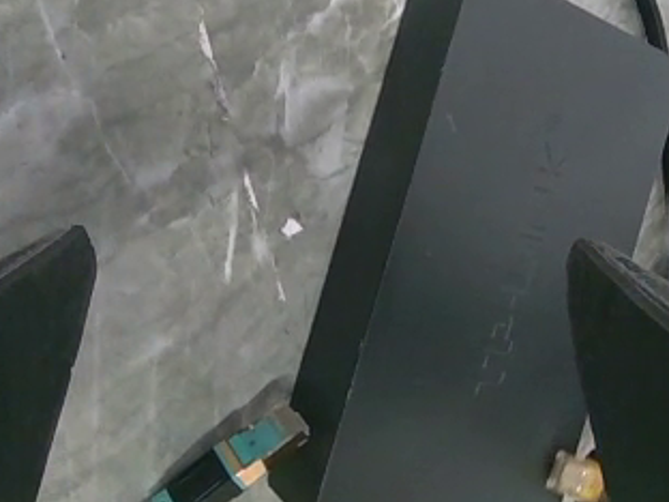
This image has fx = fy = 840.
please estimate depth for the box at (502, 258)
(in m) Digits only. 0.245
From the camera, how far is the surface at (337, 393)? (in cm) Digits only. 23.0
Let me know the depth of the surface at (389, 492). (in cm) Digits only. 24.3
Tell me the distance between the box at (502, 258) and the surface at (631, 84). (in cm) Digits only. 7.2
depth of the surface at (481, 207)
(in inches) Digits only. 9.3
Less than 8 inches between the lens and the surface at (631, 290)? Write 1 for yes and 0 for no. 1
